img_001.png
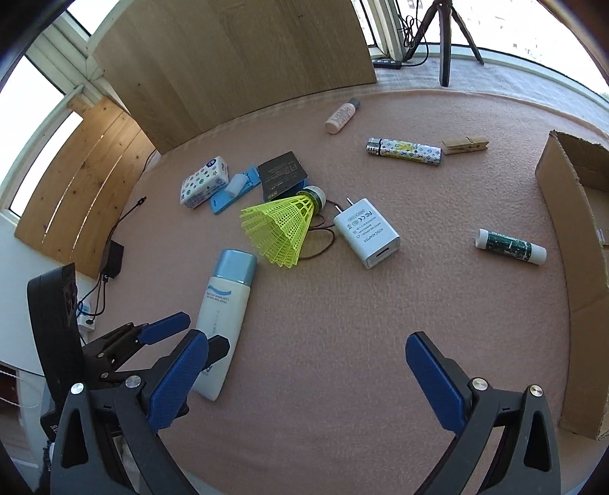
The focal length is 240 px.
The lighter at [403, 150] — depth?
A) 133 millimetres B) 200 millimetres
B)
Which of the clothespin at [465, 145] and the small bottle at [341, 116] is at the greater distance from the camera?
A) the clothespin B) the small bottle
B)
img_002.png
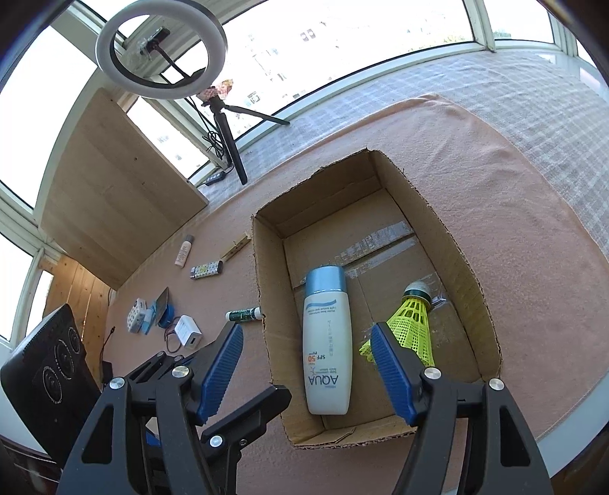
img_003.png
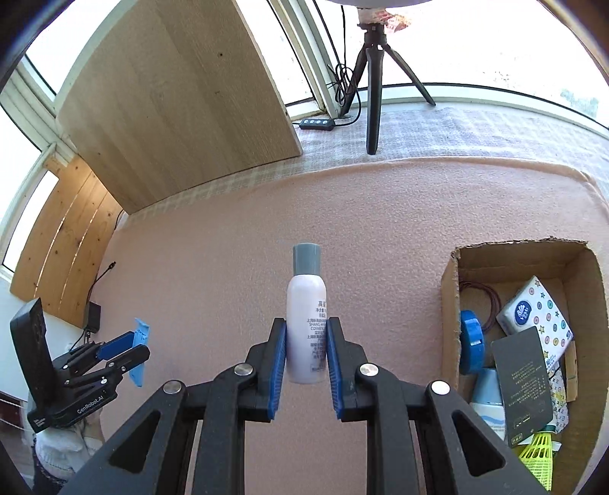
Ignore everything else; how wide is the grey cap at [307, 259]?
14 millimetres.
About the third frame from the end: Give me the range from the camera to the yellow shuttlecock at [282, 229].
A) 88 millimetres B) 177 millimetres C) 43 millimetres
B)
